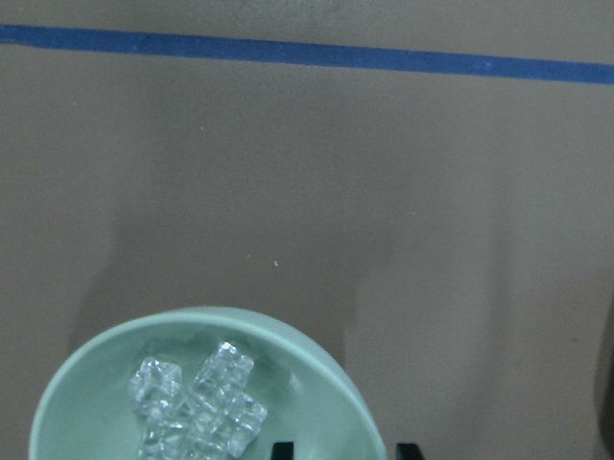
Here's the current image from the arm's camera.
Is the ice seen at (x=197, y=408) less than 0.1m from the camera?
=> No.
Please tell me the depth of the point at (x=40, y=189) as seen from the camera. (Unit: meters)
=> 0.21m.
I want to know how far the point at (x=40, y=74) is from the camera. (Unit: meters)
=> 0.20m.
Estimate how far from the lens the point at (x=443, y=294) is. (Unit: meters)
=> 0.23m.
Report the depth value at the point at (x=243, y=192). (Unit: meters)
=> 0.22m.
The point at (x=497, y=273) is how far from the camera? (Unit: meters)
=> 0.23m.
